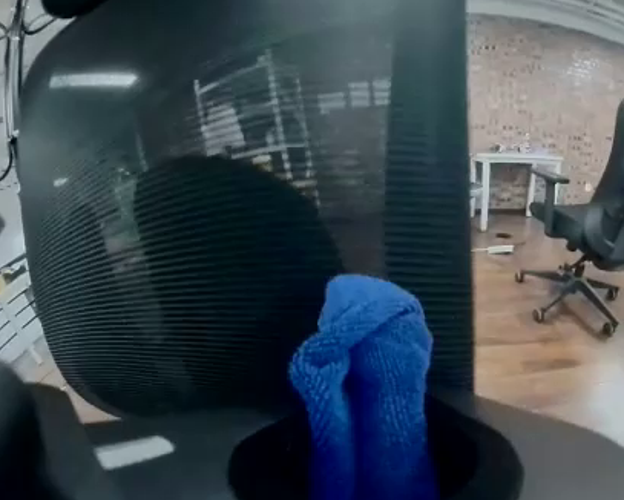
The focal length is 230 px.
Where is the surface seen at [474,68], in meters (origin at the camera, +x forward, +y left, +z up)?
(1.683, -1.515, 1.965)

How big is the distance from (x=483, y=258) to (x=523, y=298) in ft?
1.722

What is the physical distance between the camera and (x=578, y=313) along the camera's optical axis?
645mm

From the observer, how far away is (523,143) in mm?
1723

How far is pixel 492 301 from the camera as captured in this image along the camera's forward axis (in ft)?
3.192

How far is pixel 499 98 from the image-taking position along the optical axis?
5.529ft

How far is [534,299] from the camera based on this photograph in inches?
33.76

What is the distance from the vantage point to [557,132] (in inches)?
58.62

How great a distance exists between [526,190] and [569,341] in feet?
7.167

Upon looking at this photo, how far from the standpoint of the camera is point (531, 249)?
1.296 metres

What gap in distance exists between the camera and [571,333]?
0.586 meters

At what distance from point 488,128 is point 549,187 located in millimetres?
1766

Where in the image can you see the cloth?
(364, 382)

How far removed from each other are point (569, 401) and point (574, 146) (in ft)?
9.415

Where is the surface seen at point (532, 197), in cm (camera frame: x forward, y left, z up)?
(185.3, -244.8, 68.2)
